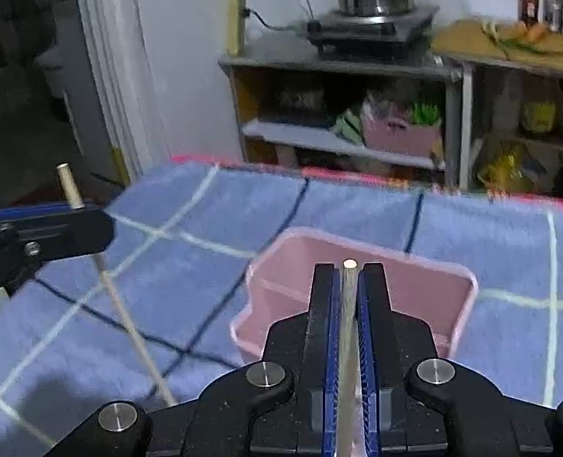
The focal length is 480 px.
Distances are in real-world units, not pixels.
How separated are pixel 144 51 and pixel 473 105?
0.897 metres

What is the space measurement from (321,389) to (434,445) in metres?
0.022

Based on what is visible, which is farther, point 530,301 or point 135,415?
point 530,301

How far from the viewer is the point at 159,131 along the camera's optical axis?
1331 millimetres

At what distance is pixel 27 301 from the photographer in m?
0.539

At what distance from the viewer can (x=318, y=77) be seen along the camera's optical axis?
4.726ft

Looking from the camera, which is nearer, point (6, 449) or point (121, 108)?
point (6, 449)

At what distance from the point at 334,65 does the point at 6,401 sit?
3.582 ft

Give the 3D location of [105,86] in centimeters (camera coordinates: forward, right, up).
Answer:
(130.0, -53.0, 40.1)

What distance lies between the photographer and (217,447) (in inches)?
2.67

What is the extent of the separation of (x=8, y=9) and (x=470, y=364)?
11.658ft

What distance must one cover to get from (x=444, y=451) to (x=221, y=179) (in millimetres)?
652

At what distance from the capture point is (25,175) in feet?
8.028

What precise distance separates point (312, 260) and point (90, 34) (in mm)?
1193

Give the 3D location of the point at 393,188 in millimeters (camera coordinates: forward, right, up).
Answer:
(611, 146, 52)

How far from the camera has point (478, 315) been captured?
0.431 meters

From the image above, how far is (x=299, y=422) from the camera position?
7.6 cm

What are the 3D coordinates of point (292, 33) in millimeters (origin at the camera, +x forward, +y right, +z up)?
(1484, 27, 641)

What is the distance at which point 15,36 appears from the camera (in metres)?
2.916

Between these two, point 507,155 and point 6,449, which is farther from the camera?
point 507,155

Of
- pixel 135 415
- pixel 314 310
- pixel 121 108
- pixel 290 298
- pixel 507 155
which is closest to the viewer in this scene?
pixel 135 415

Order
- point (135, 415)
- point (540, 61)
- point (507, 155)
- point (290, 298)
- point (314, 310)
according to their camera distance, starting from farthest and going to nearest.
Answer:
1. point (507, 155)
2. point (540, 61)
3. point (290, 298)
4. point (314, 310)
5. point (135, 415)

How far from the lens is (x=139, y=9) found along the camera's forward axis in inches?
43.96
